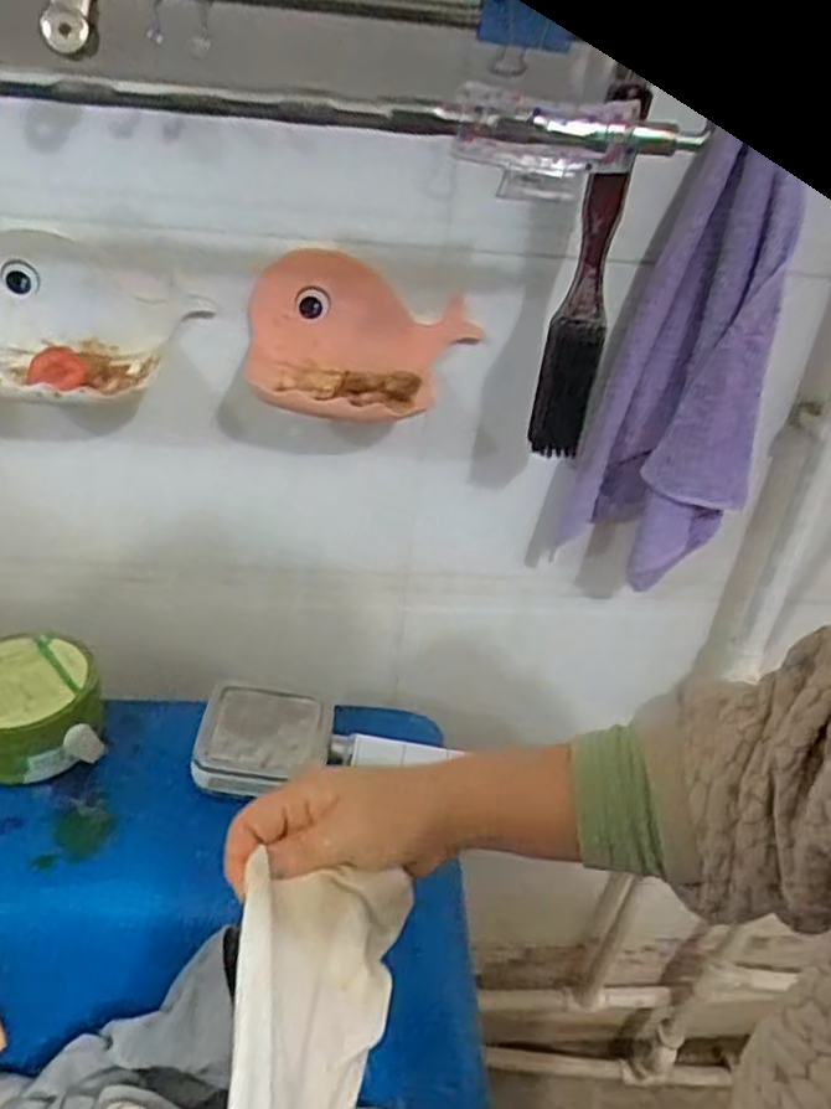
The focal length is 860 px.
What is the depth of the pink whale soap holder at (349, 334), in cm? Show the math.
Edges: (248, 335), (484, 335)
Real span across the view: about 16.3 cm
Span in pixels = 484 - 248 = 236 px
Distance from the camera = focal length * real span / span in pixels = 860 * 16.3 / 236 = 59.4 cm
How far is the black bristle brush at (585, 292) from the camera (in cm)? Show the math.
Edges: (639, 78), (545, 457)
Real span across the view: about 26.7 cm
Span in pixels = sqrt((639 - 545)^2 + (457 - 78)^2) = 390 px
Distance from the camera = focal length * real span / span in pixels = 860 * 26.7 / 390 = 58.9 cm
